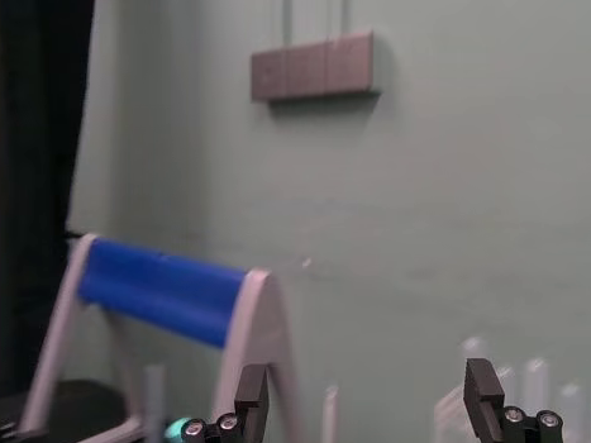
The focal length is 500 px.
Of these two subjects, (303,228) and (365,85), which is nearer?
(365,85)

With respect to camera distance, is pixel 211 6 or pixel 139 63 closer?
pixel 211 6

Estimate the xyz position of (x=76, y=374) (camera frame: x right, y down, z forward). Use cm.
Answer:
(-59.2, 41.4, 141.9)

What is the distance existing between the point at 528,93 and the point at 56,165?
1.023 metres

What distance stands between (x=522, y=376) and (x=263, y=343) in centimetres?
40.7

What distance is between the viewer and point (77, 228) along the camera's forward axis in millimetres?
1467

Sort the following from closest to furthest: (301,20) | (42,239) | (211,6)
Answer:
(301,20), (42,239), (211,6)

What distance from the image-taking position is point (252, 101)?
97.0cm

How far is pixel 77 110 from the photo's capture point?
1.214 metres

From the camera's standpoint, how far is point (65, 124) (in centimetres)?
119.5

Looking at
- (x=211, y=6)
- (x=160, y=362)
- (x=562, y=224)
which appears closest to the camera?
(x=562, y=224)

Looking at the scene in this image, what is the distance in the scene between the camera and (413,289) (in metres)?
0.755

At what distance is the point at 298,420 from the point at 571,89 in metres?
0.505

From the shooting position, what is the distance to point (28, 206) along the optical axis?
934 mm

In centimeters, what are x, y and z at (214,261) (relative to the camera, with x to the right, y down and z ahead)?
(-16.8, 8.3, 107.1)

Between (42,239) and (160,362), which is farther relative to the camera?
(160,362)

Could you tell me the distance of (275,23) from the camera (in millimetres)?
917

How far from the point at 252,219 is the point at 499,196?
0.489 metres

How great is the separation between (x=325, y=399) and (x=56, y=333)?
0.469 meters

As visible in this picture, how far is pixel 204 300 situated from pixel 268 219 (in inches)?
19.43

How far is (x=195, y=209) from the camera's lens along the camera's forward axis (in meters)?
1.107

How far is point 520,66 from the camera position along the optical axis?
62.9 cm

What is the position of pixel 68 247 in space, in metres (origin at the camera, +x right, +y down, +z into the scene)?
(-0.545, 0.061, 1.254)
